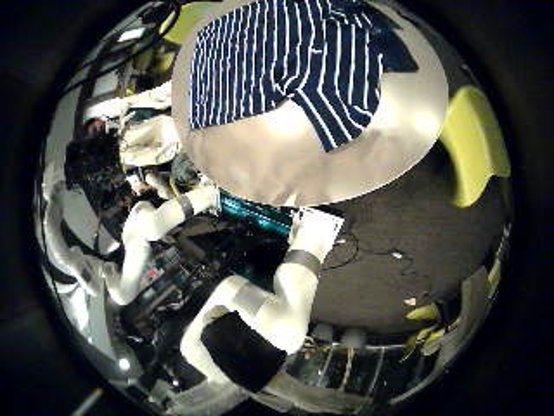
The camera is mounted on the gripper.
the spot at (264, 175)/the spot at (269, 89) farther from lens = the spot at (264, 175)
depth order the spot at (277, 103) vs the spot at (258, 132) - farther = the spot at (258, 132)
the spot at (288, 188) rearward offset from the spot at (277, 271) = 5 centimetres
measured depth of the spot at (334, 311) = 160 centimetres
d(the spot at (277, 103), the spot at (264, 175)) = 17 centimetres
